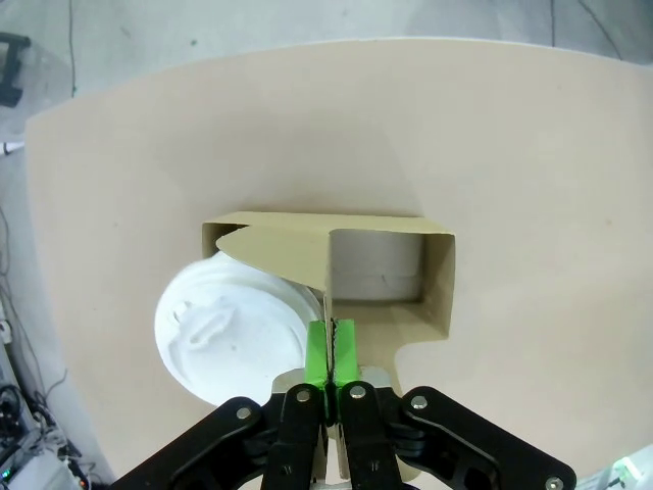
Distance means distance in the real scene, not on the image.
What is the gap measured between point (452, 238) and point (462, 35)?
111.2 cm

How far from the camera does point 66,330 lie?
0.356 m

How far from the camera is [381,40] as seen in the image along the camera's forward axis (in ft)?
1.029

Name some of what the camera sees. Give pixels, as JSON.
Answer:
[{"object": "handle panel", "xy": [277, 249]}]

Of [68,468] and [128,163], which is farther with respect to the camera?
[68,468]

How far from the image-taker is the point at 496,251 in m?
0.348

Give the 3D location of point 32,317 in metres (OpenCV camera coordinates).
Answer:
(-1.362, 0.313, 1.307)

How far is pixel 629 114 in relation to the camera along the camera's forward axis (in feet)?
1.056

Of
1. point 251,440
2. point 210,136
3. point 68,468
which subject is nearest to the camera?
point 251,440

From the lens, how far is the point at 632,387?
388mm

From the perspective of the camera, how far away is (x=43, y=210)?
13.11 inches

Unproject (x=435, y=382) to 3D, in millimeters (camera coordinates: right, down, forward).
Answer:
(118, 143, 372)

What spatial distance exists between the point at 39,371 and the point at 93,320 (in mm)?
1616

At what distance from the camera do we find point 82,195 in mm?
332

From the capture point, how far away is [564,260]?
1.152 ft

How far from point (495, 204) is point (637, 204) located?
22.0 centimetres

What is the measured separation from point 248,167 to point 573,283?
373 millimetres

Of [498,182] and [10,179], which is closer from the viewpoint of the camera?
[498,182]
